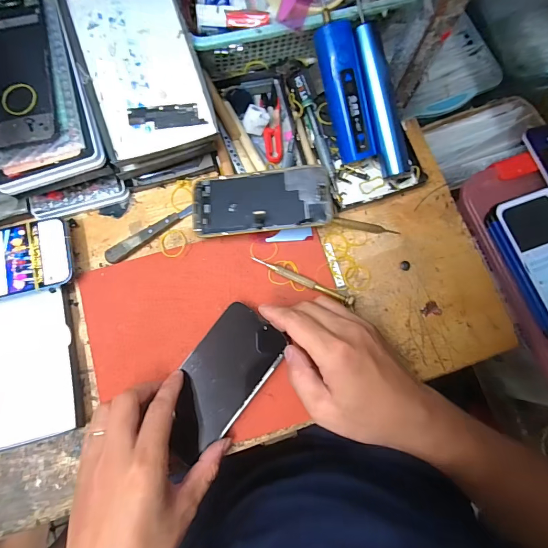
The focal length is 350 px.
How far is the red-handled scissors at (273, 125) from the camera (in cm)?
39.9
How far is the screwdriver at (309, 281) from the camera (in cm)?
36.2
